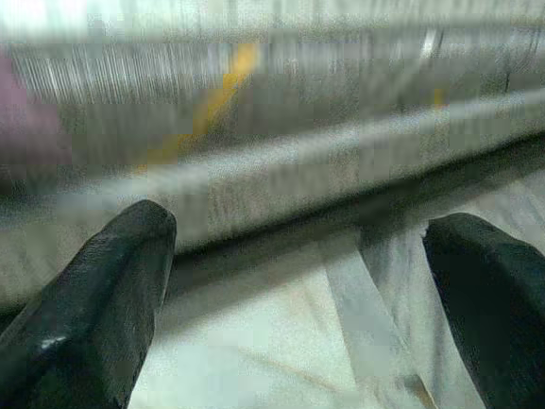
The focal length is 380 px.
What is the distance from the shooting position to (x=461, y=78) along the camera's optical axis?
0.325 meters

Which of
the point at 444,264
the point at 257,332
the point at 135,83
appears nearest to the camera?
the point at 444,264

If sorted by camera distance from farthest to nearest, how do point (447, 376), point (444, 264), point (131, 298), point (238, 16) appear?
point (447, 376), point (238, 16), point (444, 264), point (131, 298)

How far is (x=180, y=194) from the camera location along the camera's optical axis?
0.788 ft

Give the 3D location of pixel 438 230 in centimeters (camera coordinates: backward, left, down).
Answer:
(-9.6, -4.1, 0.7)

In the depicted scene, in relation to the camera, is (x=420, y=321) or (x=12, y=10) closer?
(x=12, y=10)

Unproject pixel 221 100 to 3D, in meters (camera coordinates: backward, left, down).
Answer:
(-0.202, 0.026, -0.054)

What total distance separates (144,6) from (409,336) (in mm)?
686

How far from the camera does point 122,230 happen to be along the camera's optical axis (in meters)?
0.075

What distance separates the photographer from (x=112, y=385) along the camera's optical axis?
65 millimetres

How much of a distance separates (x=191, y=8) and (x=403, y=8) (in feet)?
0.533

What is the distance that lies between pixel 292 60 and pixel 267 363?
0.490 meters

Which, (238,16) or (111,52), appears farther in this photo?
(238,16)

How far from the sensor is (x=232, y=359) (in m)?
0.566

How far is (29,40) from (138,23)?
0.149 feet

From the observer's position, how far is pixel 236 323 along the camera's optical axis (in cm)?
59.2

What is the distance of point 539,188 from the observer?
99.4 centimetres

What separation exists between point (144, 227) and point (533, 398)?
7.7 cm

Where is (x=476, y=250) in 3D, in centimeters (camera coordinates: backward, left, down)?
(-7.9, -4.2, 0.9)

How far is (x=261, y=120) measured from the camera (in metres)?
0.229

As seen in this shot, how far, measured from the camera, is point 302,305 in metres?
0.651

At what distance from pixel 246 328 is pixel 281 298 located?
0.080m

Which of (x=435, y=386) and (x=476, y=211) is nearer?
(x=435, y=386)
